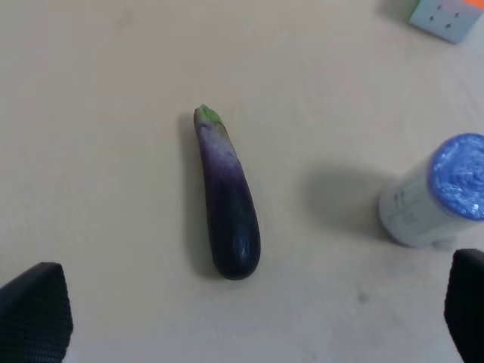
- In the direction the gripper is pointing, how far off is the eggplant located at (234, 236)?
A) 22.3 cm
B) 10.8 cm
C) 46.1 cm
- A)
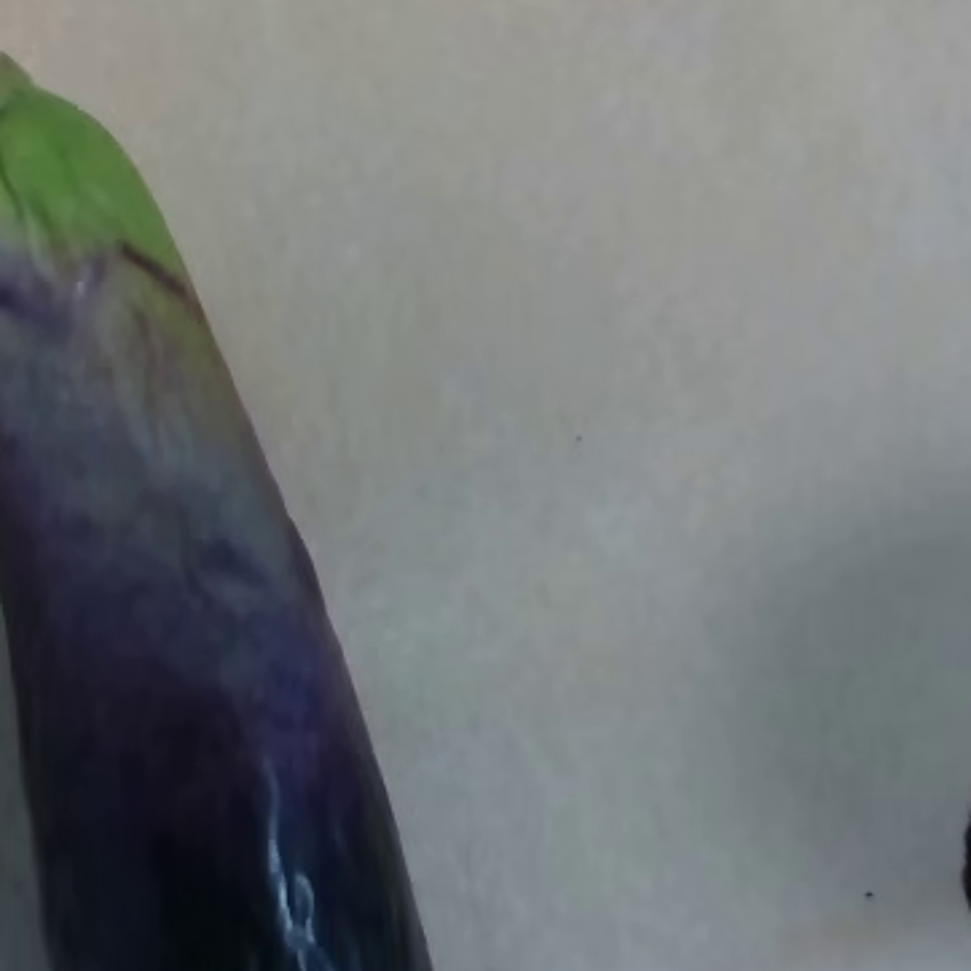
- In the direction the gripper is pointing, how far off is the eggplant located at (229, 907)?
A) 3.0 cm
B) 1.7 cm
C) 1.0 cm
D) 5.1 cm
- A)
